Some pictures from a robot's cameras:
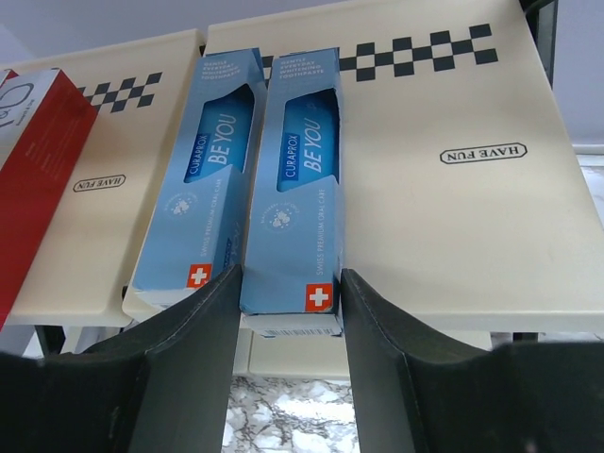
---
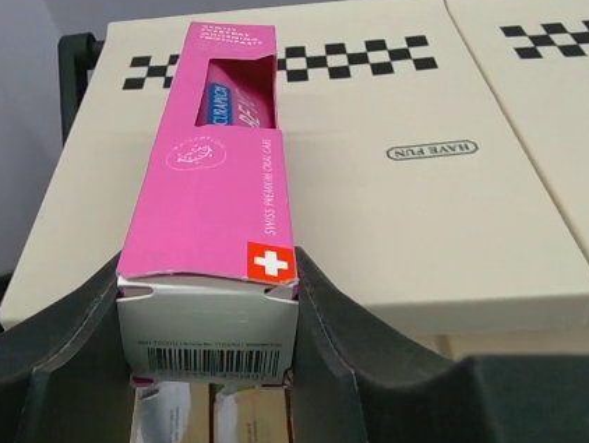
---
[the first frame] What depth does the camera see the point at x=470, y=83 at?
The camera is separated from the point at x=470, y=83 by 21.7 centimetres.
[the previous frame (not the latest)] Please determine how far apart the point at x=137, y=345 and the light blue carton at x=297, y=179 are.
Measured in 3D, the distance from the point at x=137, y=345 to the light blue carton at x=297, y=179 is 10.5 centimetres.
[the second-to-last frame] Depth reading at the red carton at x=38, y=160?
The red carton at x=38, y=160 is at a depth of 22.9 centimetres.
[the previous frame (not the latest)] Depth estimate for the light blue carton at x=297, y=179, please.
The estimated depth of the light blue carton at x=297, y=179 from the camera is 16.5 centimetres.
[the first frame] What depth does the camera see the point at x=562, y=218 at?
Measured from the camera, the point at x=562, y=218 is 16.4 centimetres away.
